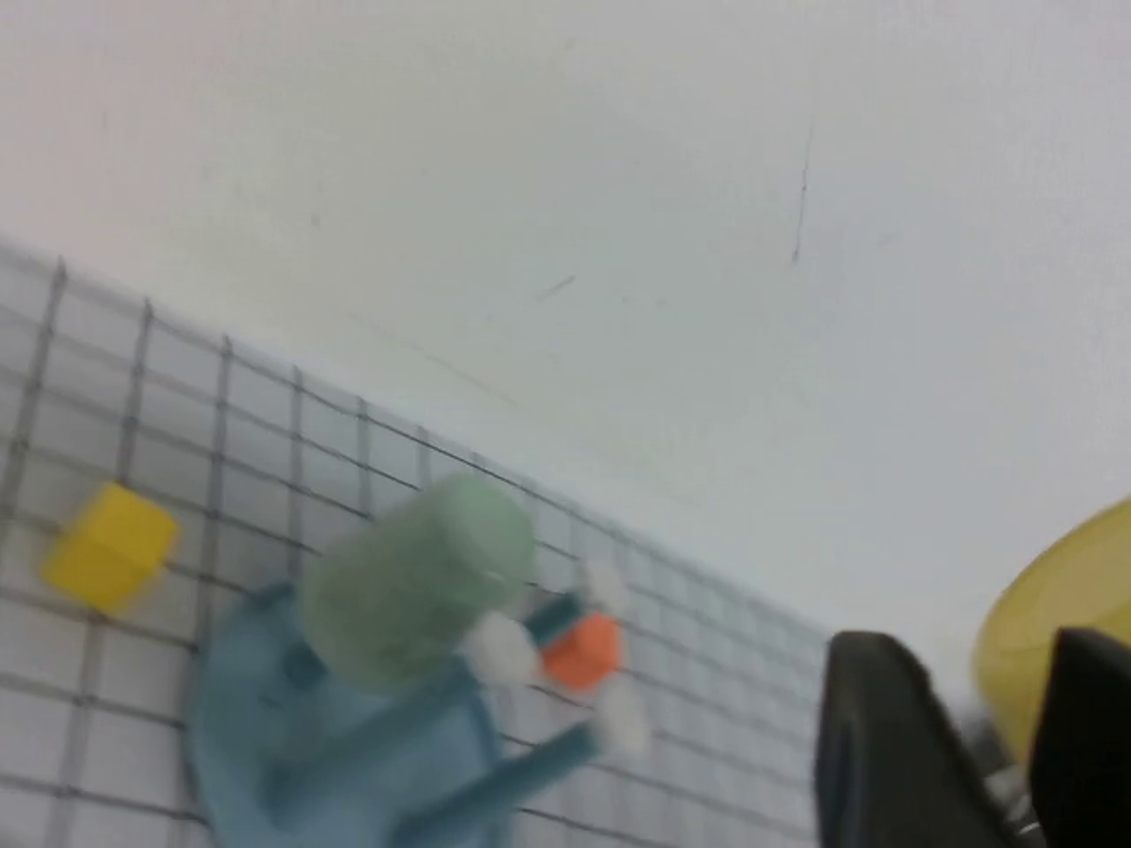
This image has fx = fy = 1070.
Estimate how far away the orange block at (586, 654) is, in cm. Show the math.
Physical size ~ 6.1 cm
Opposite edges: (553, 680), (619, 629)
Apparent size = sqrt((619 - 553)**2 + (680 - 629)**2) = 83 px
Depth = focal length * physical size / apparent size = 1070 * 6.1 / 83 = 78.6 cm
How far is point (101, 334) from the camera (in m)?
0.591
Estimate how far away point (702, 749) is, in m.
0.805
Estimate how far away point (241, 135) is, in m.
0.572
